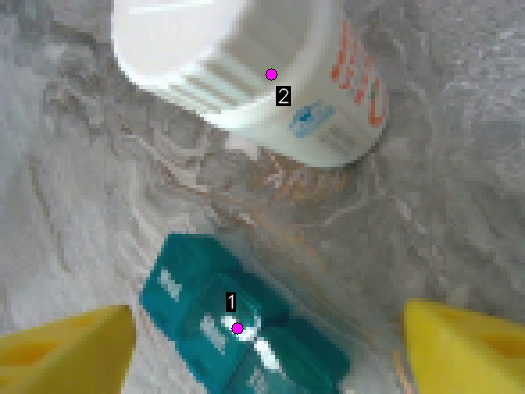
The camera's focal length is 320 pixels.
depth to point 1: 0.115 metres
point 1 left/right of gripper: left
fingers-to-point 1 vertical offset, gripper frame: 0.020 metres down
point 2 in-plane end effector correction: 0.000 metres right, then 0.067 metres up
